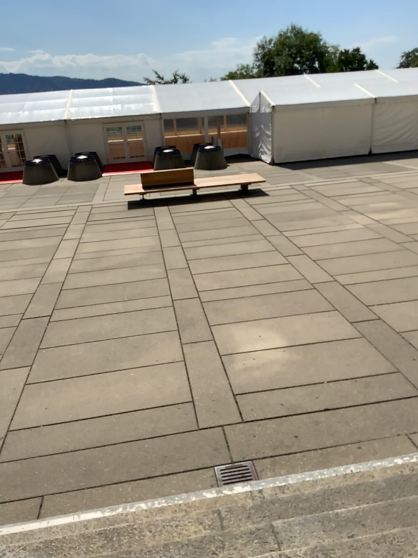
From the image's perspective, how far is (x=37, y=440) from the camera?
3.95 m

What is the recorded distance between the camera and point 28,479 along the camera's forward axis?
3.54 metres

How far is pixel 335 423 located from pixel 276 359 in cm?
110

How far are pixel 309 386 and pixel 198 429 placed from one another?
1.19m

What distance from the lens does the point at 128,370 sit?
4938 millimetres

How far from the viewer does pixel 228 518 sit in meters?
2.74

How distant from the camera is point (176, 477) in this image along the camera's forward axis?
3.52 m

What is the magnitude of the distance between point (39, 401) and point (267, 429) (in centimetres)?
225

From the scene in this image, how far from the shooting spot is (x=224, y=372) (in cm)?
476

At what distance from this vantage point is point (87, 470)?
11.9 ft

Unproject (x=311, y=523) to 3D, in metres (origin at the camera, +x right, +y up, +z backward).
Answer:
(0.57, -1.38, -2.55)

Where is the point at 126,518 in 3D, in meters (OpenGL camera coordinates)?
(-0.52, -1.56, -2.91)

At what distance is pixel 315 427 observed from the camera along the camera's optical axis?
3.90 meters

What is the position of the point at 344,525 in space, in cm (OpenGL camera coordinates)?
(72, -134, -245)

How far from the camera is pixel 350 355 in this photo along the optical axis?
4805 millimetres

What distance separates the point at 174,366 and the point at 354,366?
73.8 inches
